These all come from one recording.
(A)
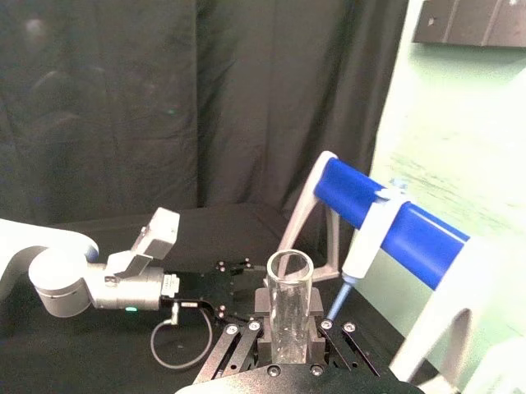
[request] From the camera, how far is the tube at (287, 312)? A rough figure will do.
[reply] 16 cm
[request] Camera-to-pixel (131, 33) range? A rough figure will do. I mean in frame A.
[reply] 63 cm
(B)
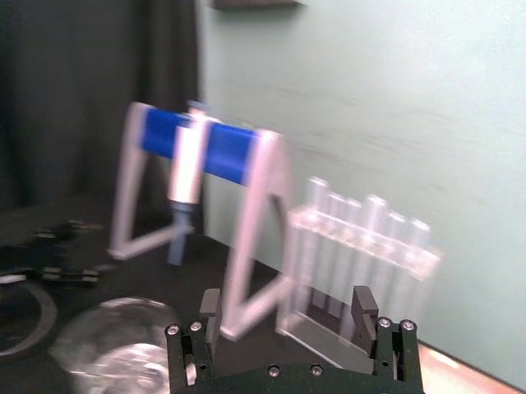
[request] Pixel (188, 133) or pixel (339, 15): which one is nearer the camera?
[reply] pixel (188, 133)
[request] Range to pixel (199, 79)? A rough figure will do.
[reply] 89 cm
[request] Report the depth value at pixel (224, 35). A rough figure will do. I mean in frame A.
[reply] 71 cm
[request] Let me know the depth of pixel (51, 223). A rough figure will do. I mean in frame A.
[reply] 75 cm
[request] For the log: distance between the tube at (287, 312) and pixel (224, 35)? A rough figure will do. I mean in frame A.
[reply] 69 cm
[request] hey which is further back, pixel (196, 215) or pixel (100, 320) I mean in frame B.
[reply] pixel (196, 215)
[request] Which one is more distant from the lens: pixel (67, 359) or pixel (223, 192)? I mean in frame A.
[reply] pixel (223, 192)
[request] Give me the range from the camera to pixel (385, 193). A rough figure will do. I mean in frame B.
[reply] 73 cm
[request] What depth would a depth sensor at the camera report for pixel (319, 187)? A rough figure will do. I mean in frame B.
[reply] 37 cm
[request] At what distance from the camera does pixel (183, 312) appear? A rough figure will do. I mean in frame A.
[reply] 54 cm
